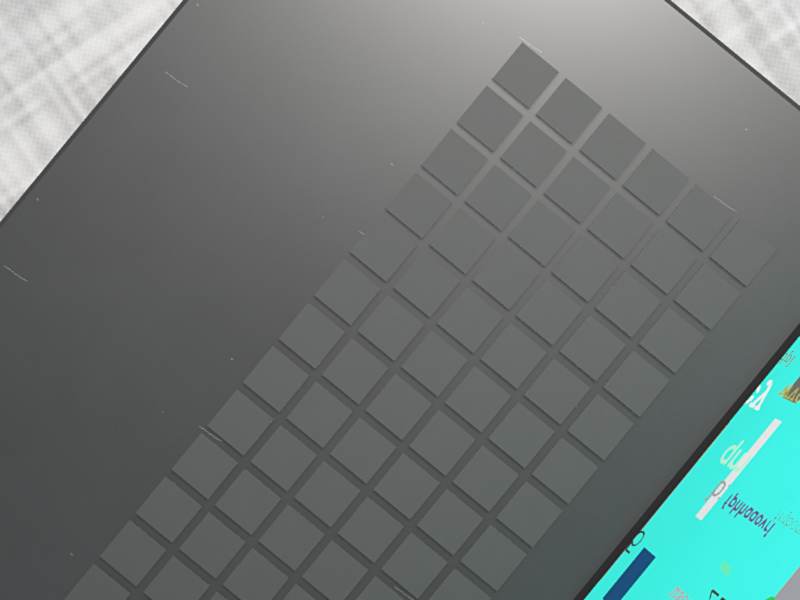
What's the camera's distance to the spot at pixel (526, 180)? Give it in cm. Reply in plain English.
I'd estimate 60.7 cm.
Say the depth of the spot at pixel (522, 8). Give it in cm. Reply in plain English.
Looks like 60.8 cm.
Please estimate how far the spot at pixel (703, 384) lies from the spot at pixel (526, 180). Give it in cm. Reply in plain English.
About 9.1 cm.
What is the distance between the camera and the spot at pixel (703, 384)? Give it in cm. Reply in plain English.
60.6 cm or so.
